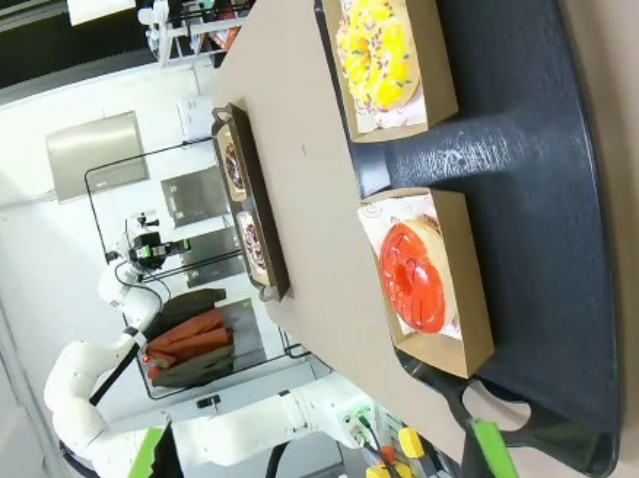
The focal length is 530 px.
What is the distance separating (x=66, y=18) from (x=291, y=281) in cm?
422.2

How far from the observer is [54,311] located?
159.51 inches

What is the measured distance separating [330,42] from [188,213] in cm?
406.8

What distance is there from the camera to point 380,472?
1.043m

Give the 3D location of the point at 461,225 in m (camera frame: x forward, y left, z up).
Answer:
(0.370, -0.102, 0.011)

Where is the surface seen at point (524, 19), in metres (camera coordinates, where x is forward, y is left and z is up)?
(0.273, -0.117, 0.129)

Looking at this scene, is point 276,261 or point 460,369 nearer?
point 460,369

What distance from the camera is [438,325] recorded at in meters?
0.403

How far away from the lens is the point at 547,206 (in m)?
0.300

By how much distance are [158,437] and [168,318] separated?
4306mm

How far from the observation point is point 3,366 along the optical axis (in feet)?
11.746

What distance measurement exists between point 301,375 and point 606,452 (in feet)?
14.822

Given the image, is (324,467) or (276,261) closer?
(276,261)

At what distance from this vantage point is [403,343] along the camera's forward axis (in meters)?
0.479

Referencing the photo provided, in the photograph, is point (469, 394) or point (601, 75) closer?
point (601, 75)

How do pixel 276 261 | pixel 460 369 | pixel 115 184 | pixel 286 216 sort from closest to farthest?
1. pixel 460 369
2. pixel 286 216
3. pixel 276 261
4. pixel 115 184

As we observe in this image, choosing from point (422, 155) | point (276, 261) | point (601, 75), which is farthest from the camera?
point (276, 261)

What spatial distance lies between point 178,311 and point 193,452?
3.315 m

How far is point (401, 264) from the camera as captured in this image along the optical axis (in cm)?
42.9

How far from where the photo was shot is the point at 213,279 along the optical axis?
4432 mm

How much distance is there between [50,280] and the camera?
4036 mm

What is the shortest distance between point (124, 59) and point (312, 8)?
4.191m

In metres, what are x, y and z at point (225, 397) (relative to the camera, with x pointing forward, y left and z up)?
(4.447, 0.828, -1.381)
